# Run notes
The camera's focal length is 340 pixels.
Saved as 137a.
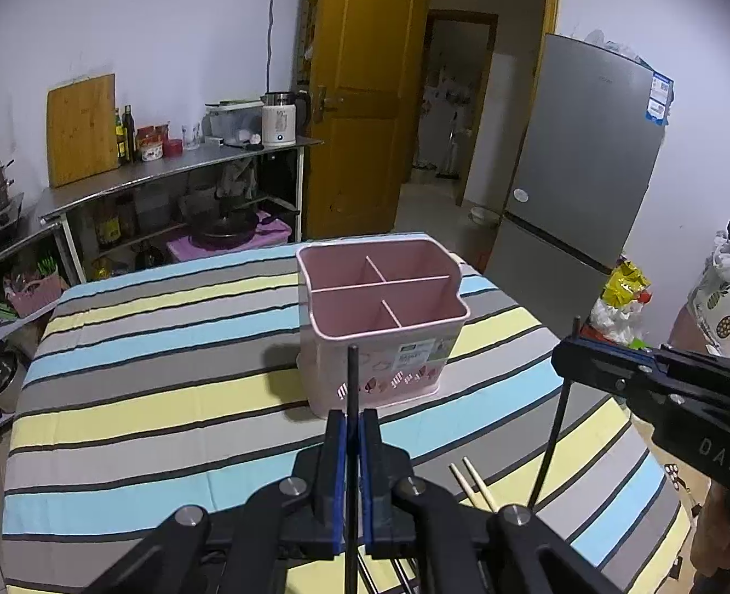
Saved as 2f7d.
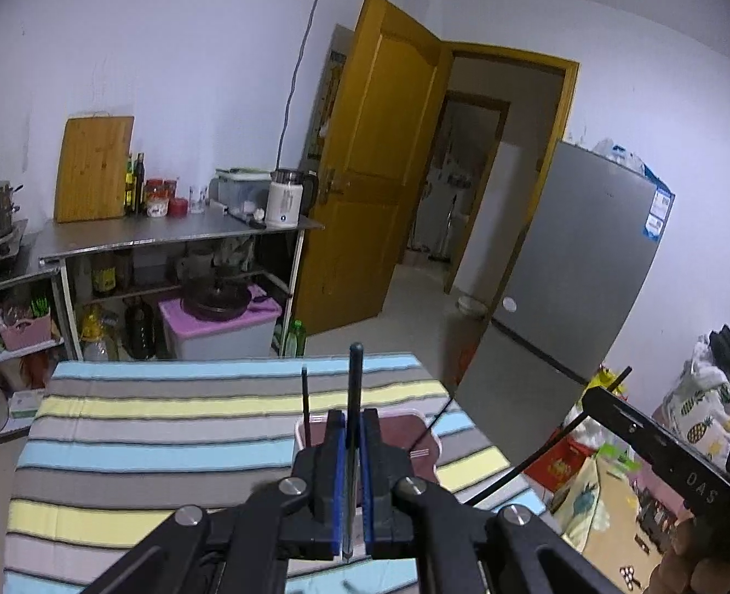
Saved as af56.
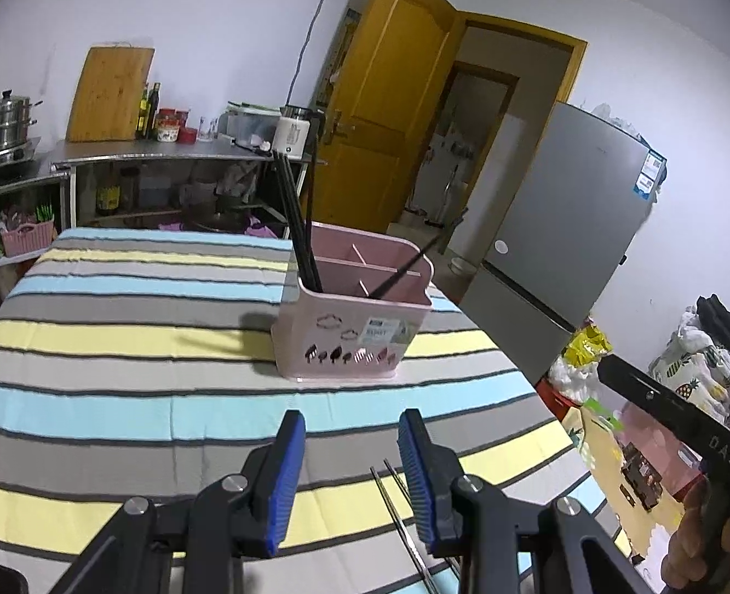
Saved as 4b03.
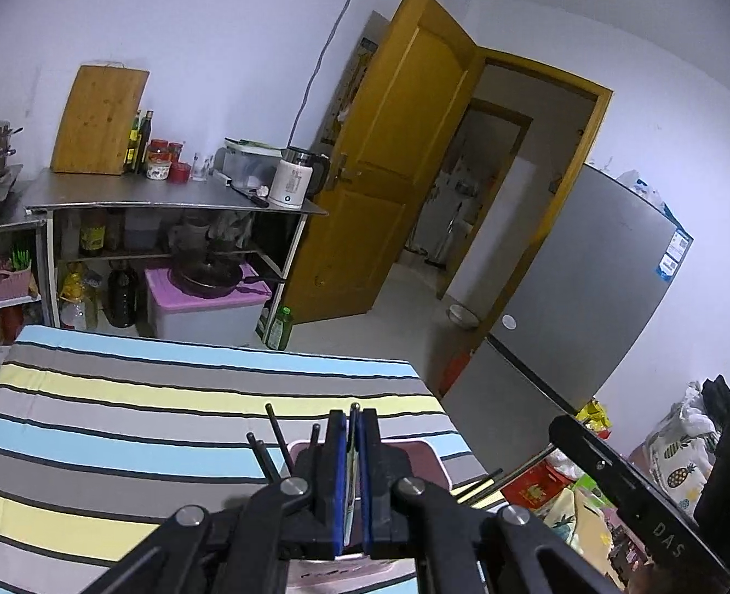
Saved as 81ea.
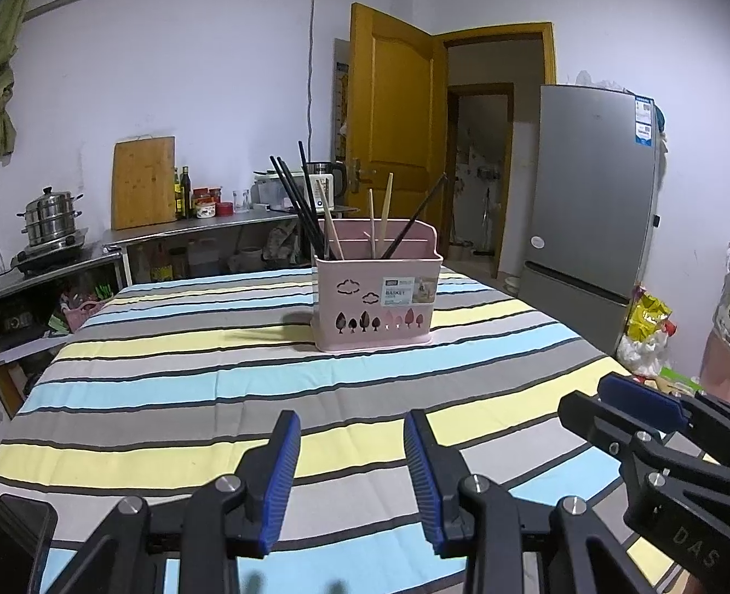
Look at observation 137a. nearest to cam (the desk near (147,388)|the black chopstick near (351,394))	the black chopstick
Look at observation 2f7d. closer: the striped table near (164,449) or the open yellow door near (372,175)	the striped table
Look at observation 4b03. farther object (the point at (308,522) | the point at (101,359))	the point at (101,359)
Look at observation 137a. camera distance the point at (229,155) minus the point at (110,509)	37.5 in
